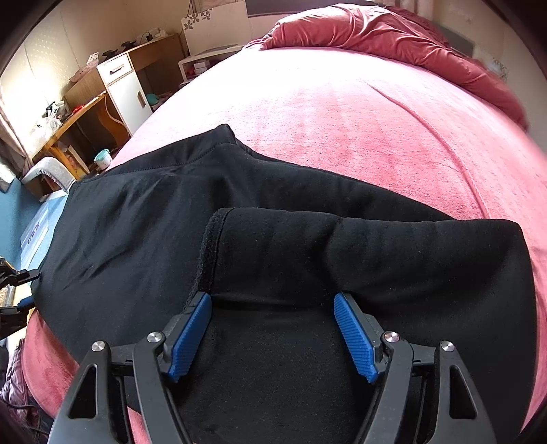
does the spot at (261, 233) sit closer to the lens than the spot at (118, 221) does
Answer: Yep.
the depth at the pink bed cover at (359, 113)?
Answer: Around 9.1 in.
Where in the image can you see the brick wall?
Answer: I'd need a view that shows the brick wall, and this one doesn't.
